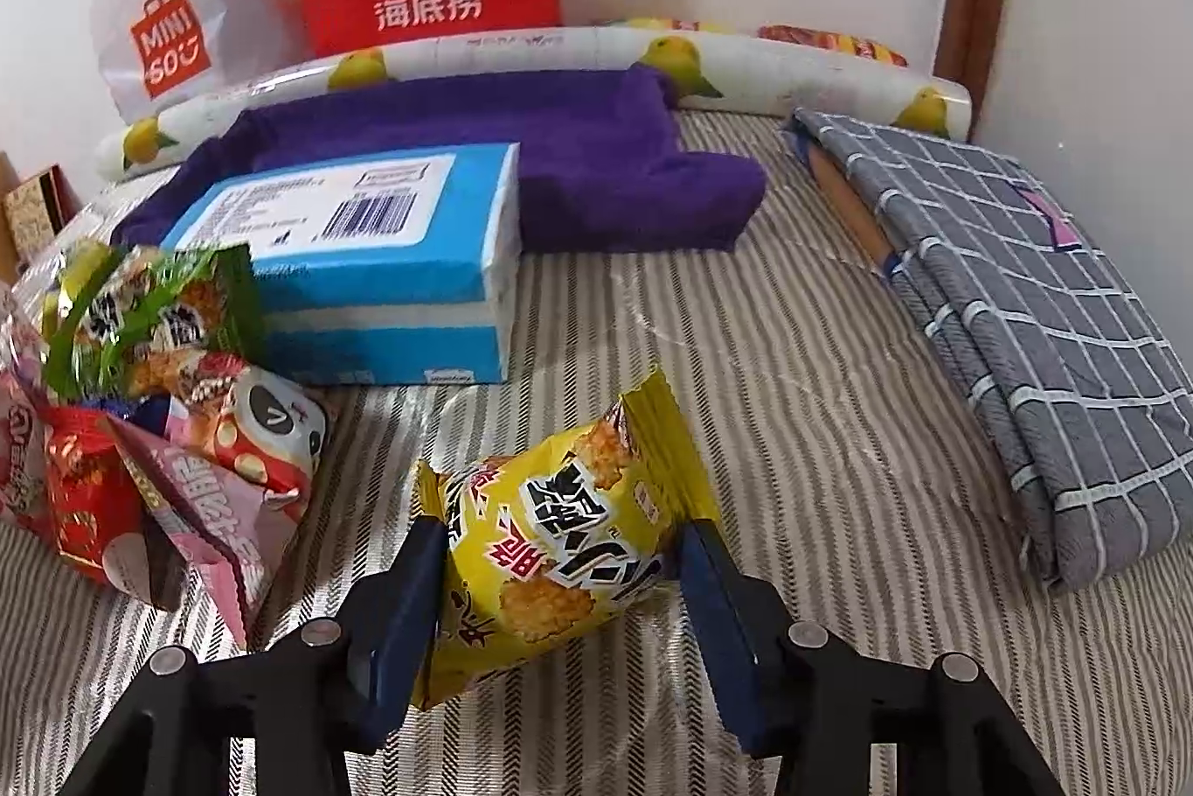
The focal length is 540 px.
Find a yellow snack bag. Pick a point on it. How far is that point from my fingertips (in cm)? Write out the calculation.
Where the fingertips would meet: pixel (570, 541), depth ~ 12.9 cm
Yellow snack bag: pixel (564, 541), depth ~ 9.7 cm
Forward = object depth - fingertip depth = 9.7 - 12.9 = -3.2 cm
Right of the fingertips ~ -0.1 cm
Down from the fingertips ~ -0.9 cm
Total distance = sqrt(forward**2 + right**2 + down**2) = sqrt((-3.2)**2 + (-0.1)**2 + (-0.9)**2) = 3.3 cm
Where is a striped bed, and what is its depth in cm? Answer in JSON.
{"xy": [773, 366], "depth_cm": 20.1}
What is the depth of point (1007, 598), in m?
0.13
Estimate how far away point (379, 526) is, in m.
0.16
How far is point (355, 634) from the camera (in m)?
0.07
